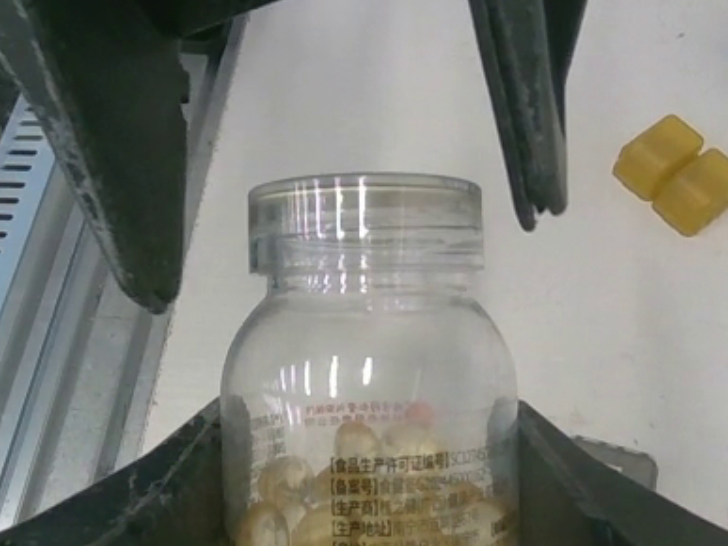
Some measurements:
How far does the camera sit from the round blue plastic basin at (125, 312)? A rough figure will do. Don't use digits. can't see any round blue plastic basin
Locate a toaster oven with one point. toaster oven not found
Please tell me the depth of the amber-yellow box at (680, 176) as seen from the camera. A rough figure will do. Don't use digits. thirty-eight centimetres
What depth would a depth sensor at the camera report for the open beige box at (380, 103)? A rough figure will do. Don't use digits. open beige box not found
